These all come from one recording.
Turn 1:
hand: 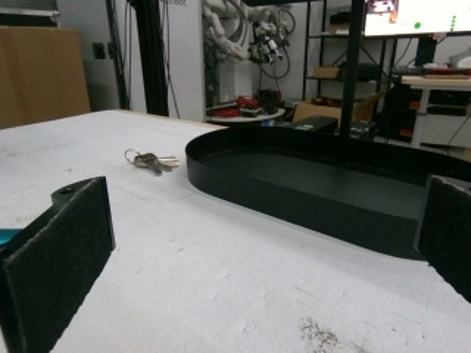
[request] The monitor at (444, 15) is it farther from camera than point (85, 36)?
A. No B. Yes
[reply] A
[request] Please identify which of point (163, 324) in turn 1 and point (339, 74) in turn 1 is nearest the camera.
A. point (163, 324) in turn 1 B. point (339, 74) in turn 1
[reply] A
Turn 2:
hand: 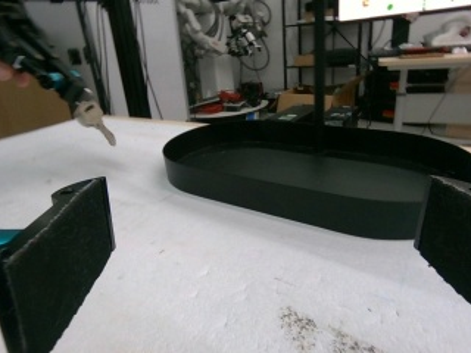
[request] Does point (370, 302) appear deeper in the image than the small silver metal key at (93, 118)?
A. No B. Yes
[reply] A
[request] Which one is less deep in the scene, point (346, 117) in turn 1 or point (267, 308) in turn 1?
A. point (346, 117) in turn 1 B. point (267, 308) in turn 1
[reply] B
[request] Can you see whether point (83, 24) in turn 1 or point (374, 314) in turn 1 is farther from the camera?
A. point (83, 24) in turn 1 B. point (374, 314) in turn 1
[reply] A
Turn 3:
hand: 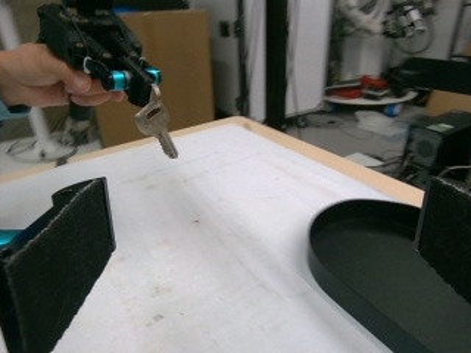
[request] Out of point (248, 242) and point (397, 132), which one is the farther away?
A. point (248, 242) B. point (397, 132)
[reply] B
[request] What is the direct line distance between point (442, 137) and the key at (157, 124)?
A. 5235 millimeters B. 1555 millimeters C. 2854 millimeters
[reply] B
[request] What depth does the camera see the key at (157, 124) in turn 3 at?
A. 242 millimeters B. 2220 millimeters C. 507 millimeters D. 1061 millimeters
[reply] A
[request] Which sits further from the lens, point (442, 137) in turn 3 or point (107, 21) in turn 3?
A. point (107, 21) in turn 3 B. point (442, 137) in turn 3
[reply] B
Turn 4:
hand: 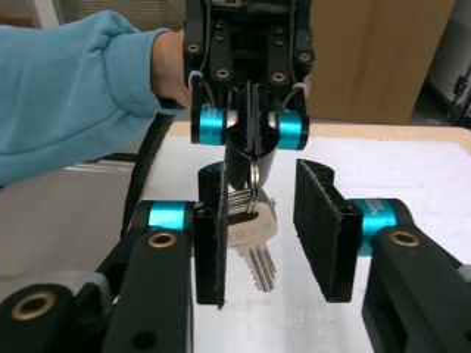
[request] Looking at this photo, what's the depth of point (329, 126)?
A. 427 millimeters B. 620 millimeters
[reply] B
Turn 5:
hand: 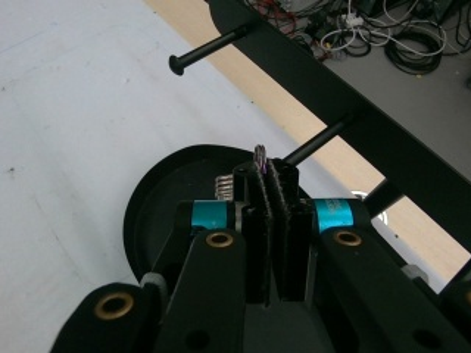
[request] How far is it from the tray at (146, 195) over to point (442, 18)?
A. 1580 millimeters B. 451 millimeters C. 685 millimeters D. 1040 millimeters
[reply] A
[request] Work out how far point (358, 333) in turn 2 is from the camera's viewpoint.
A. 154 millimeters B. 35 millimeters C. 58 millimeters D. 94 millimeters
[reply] A
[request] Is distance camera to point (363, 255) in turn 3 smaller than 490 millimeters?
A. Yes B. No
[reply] A
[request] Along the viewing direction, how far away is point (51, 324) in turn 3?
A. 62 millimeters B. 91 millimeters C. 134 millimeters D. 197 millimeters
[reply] A
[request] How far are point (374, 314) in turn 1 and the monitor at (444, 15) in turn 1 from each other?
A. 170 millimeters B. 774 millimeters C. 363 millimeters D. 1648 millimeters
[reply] D
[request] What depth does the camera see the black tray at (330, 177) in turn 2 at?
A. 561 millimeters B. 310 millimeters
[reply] B
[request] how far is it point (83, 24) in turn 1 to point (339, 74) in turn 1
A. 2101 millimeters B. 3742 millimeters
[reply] A
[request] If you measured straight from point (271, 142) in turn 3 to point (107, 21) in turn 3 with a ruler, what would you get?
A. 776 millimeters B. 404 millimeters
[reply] B
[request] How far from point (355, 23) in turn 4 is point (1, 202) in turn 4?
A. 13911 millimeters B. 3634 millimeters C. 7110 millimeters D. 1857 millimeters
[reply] D
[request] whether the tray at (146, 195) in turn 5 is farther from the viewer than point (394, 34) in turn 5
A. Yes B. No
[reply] B
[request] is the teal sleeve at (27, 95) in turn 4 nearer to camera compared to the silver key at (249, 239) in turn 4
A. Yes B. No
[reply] B
